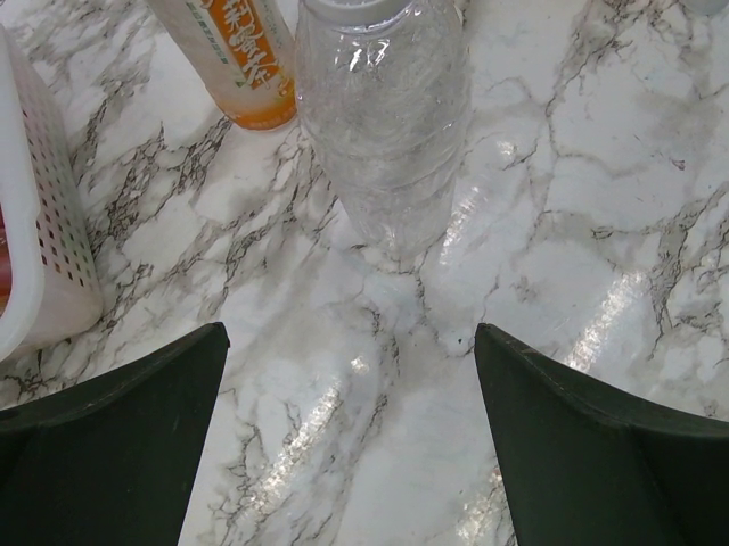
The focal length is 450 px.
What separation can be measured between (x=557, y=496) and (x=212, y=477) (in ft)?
0.786

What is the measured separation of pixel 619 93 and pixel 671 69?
0.039 metres

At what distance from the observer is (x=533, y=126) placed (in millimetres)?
298

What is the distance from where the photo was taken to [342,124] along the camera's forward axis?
0.137 meters

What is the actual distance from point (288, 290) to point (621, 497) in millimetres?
243

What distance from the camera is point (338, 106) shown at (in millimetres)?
132

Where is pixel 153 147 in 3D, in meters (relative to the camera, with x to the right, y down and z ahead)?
(-0.157, -0.096, 0.325)

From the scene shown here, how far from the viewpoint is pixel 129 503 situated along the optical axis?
90 mm

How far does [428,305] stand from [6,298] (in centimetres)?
23.4

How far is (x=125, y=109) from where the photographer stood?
335 millimetres

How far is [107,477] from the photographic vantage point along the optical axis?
0.082 m

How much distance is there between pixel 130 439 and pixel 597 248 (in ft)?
0.896

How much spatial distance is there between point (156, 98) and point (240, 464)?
27.1 centimetres

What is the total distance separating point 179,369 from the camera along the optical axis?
0.112 metres

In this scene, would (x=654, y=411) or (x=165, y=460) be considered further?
(x=165, y=460)

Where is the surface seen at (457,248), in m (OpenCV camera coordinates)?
(0.057, -0.019, 0.286)

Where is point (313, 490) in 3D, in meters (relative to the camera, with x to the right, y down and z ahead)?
(-0.032, 0.127, 0.264)

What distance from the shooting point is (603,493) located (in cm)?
7.3

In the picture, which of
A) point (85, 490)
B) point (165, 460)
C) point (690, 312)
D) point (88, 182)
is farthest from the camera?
point (88, 182)

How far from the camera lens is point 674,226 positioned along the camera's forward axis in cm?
27.5

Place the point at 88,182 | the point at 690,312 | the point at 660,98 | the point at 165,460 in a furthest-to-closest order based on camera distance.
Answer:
the point at 88,182 > the point at 660,98 > the point at 690,312 > the point at 165,460

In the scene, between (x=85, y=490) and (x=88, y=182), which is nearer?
(x=85, y=490)

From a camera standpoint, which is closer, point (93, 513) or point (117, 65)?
point (93, 513)
